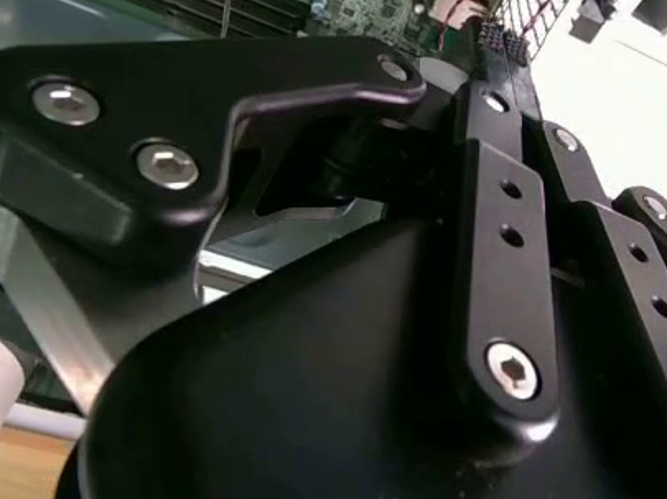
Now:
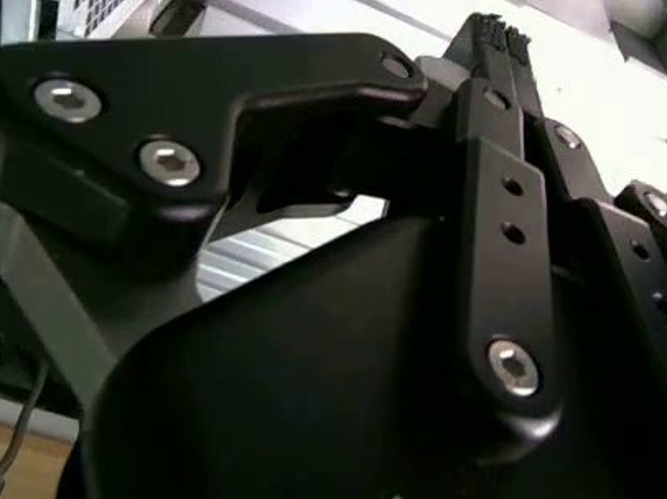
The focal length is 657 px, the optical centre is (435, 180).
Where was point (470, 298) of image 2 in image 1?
on the gripper
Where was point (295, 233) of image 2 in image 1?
hidden
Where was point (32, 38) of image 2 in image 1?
hidden
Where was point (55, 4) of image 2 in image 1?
hidden
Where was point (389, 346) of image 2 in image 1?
on the gripper
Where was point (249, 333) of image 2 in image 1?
on the gripper
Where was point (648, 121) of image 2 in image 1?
out of view
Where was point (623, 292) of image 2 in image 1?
on the gripper
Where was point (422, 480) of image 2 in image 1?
on the gripper
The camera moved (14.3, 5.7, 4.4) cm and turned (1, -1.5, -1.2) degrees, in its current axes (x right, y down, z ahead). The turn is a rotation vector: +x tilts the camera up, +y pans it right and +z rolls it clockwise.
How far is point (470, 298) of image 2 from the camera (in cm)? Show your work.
In image 1: it moves with the camera, so can't triangulate
Depth by eye ~ 7.6 cm
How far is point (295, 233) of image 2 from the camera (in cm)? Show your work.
In image 1: hidden, so can't triangulate
Depth by eye ~ 47.7 cm
